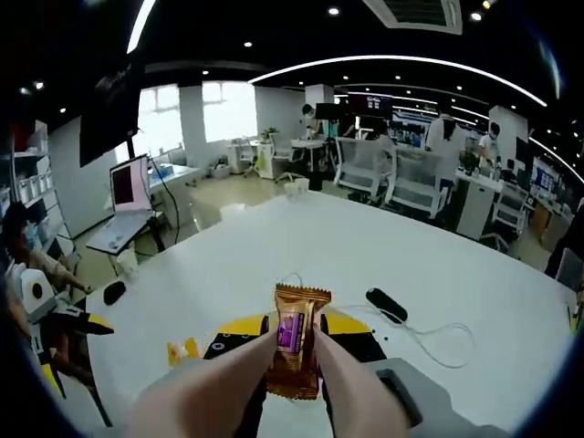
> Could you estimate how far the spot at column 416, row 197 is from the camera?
roughly 1.41 meters
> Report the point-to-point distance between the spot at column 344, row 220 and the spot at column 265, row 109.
roughly 5.64 meters
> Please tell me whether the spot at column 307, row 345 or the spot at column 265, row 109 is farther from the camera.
the spot at column 265, row 109
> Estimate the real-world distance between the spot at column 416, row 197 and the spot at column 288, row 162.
roughly 2.89 meters
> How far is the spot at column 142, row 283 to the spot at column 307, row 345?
roughly 0.60 meters
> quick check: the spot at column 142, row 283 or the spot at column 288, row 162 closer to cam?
the spot at column 142, row 283
